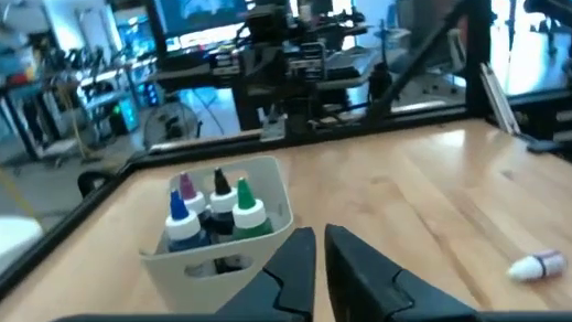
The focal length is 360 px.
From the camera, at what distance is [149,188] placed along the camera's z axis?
65.8 centimetres

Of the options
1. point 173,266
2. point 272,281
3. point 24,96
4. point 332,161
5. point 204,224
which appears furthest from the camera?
point 24,96

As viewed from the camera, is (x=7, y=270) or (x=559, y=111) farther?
(x=559, y=111)

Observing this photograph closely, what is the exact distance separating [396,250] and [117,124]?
4.647 meters

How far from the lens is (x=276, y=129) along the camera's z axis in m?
0.781

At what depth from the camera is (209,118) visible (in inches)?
134.45

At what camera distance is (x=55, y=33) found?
13.555ft

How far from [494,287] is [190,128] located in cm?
332.8

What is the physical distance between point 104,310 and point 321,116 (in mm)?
541

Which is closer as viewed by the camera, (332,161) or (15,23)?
(332,161)

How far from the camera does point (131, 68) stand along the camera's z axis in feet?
15.090

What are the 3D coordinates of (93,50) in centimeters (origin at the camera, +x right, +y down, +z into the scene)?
(-234.6, -134.4, 433.3)

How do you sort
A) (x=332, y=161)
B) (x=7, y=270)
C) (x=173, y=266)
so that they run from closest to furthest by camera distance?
(x=173, y=266) < (x=7, y=270) < (x=332, y=161)

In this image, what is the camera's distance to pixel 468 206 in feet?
1.406

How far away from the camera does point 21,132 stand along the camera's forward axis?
12.448ft

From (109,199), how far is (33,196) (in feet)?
9.946

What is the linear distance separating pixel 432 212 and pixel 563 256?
0.438 ft

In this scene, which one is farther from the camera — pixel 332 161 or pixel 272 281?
pixel 332 161

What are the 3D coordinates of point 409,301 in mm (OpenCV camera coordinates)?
(21, 24, 61)

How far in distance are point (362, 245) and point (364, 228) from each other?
0.346 metres

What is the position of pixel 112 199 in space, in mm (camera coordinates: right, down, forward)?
(-314, 69, 640)

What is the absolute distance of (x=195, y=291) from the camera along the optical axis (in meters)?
0.291

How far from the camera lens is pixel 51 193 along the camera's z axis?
120.06 inches
